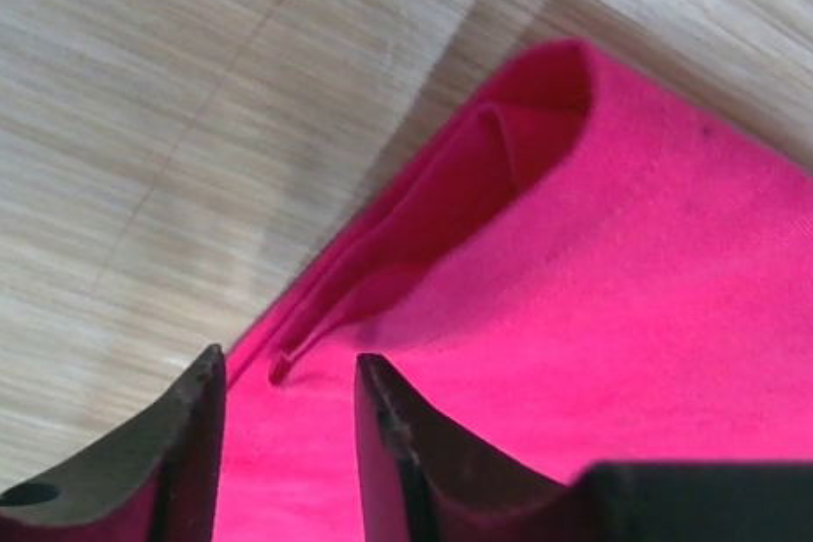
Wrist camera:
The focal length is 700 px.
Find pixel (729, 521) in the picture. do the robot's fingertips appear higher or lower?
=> Higher
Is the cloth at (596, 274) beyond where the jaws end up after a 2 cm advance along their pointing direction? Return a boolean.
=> False
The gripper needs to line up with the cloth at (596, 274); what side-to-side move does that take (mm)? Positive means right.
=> 62
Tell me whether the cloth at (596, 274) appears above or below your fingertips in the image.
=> Above
